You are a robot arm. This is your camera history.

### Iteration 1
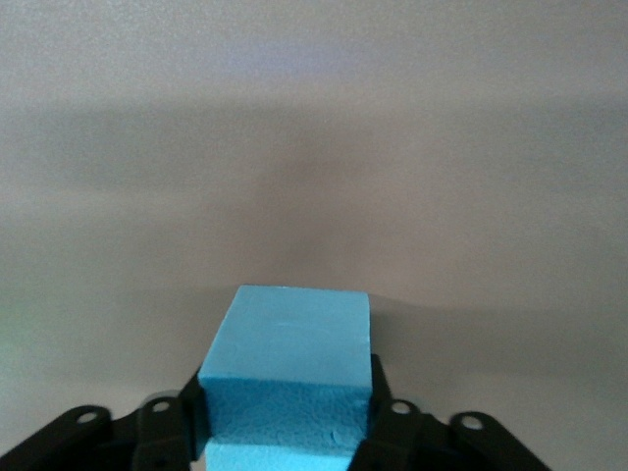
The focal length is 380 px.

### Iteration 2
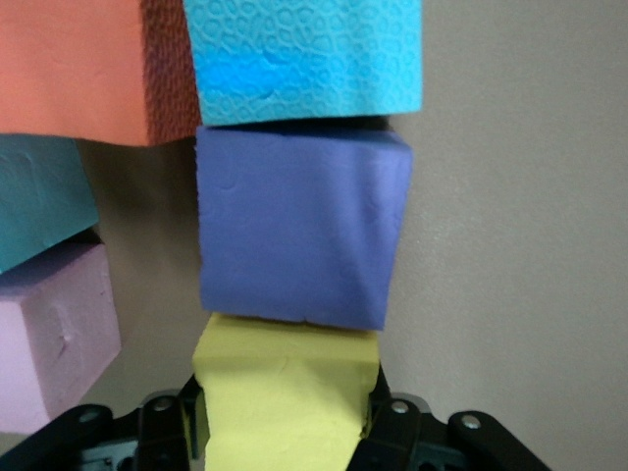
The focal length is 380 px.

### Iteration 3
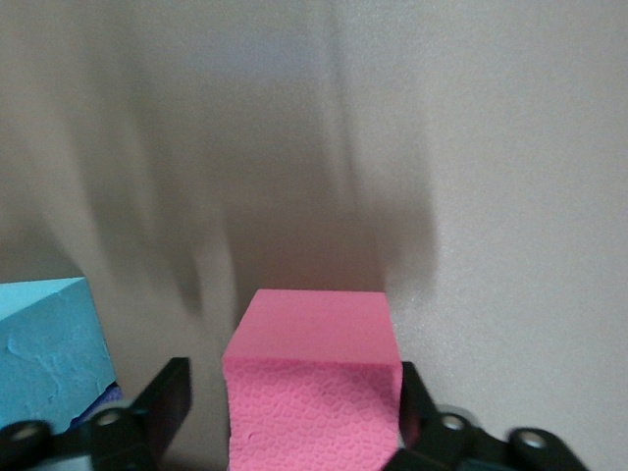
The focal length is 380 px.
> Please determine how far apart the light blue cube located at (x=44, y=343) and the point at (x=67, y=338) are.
1.2 cm.
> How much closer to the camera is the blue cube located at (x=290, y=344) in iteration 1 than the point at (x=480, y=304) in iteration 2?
4.4 cm.
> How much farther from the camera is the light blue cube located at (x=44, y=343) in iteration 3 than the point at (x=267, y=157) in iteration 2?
5.2 cm.
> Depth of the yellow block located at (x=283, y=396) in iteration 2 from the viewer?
12.8 cm.
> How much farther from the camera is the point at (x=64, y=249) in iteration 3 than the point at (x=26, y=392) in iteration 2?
3.5 cm.
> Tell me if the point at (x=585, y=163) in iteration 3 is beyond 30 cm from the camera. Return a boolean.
False
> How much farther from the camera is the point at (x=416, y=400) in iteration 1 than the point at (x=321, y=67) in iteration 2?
9.9 cm.
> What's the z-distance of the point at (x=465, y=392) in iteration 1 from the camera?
18.8 cm.
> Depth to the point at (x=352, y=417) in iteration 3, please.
12.4 cm.
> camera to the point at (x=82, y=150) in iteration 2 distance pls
16.9 cm.
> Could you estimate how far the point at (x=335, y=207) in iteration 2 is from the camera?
11.0 cm.
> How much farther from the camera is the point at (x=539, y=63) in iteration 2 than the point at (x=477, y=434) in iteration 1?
4.2 cm.
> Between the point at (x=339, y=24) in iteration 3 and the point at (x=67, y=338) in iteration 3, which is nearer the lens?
The point at (x=339, y=24) in iteration 3.
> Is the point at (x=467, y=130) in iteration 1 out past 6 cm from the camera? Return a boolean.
True
